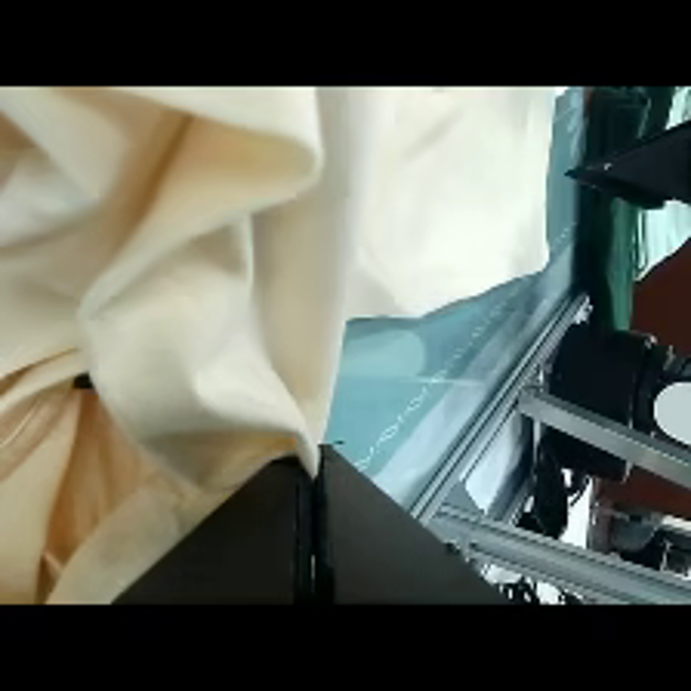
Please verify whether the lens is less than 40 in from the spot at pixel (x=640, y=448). Yes
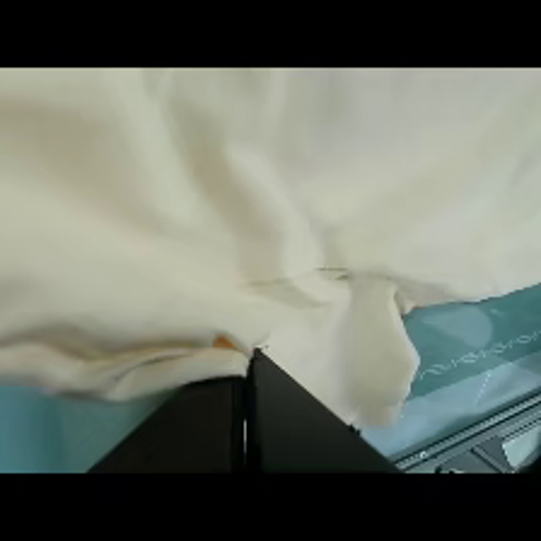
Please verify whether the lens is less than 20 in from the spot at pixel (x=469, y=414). Yes
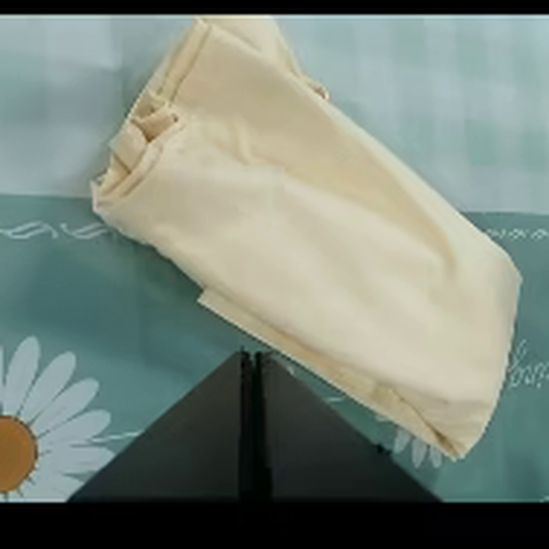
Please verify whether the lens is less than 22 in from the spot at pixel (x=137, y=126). Yes
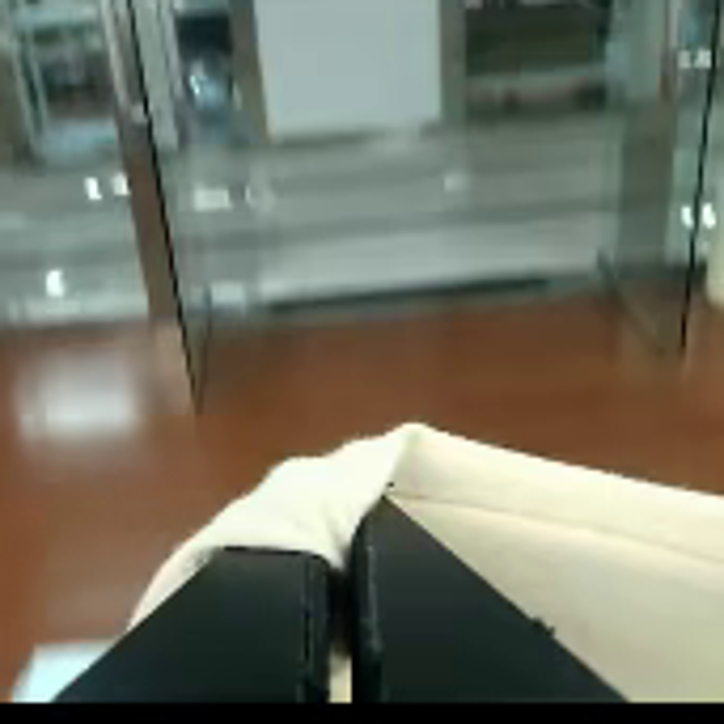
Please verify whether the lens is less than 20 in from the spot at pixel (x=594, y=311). No
